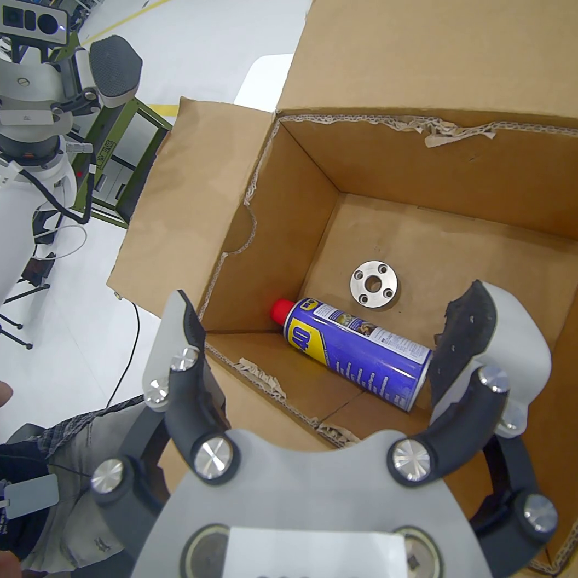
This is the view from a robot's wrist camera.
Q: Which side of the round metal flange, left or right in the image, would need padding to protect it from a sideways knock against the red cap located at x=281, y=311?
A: left
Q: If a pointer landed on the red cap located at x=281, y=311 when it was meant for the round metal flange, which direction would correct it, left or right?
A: right
